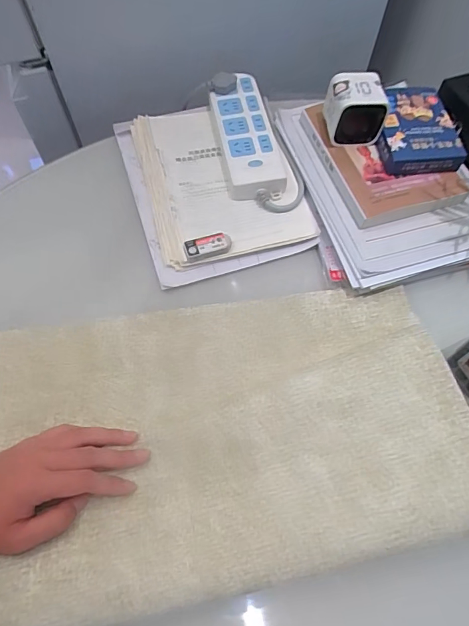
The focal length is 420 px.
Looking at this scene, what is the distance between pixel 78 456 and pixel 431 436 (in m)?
0.325

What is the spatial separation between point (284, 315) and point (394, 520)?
237mm

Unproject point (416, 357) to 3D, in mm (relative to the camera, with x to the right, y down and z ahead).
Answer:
(179, 43, 409)

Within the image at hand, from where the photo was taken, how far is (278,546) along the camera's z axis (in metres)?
0.348

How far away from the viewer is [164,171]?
57.9 cm

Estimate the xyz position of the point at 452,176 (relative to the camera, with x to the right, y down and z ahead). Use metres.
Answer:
(0.276, -0.173, 0.529)

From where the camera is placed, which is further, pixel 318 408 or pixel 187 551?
pixel 318 408

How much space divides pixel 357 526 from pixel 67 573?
0.247m

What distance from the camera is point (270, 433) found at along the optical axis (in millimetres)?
402

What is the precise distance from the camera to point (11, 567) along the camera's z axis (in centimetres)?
36.1

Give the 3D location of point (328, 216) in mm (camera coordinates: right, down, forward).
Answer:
(123, -125, 544)

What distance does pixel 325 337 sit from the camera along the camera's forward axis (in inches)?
19.06

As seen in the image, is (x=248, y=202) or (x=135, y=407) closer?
(x=135, y=407)

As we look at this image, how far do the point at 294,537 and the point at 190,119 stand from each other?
58.1cm

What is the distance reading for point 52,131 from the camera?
70.3 centimetres

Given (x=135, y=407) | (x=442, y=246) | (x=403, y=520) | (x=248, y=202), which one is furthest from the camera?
(x=248, y=202)

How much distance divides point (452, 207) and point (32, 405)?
556 mm

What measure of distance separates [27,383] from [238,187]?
0.348 metres

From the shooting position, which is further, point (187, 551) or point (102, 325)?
point (102, 325)

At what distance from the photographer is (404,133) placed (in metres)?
0.523

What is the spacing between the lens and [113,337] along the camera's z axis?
1.584 feet

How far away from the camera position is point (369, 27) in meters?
0.705

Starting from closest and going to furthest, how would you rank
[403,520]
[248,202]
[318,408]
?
[403,520] < [318,408] < [248,202]
